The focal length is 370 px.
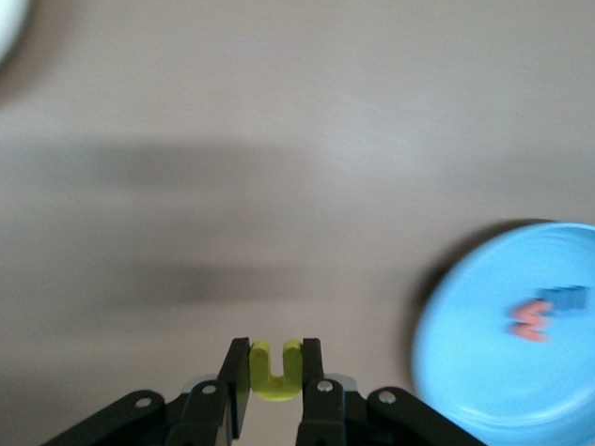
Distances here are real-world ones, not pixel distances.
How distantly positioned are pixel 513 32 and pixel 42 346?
0.42m

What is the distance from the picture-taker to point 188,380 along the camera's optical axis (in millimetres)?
286

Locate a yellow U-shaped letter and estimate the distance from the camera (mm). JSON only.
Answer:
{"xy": [275, 389], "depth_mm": 143}

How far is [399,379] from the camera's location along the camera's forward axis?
0.30 meters

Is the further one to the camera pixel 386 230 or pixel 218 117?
pixel 386 230

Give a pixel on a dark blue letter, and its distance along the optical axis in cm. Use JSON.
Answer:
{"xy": [568, 298], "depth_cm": 28.8}

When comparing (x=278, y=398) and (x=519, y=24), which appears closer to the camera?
(x=278, y=398)

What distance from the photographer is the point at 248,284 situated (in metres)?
0.28

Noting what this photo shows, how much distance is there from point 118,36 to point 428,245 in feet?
0.86

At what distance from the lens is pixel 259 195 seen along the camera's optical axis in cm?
26.5

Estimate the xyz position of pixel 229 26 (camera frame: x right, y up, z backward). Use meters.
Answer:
(-0.045, 0.132, -0.243)

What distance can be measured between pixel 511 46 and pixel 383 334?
0.767ft

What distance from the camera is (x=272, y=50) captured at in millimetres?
247

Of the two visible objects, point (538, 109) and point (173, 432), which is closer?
point (173, 432)

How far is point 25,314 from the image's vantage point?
270 millimetres

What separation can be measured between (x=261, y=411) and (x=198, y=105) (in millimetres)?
243

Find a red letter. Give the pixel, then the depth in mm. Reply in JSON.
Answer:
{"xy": [530, 321], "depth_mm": 289}

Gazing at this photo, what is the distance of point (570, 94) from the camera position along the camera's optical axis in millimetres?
265

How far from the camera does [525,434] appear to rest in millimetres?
302

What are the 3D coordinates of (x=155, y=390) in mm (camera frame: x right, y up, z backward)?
(-112, -133, -286)
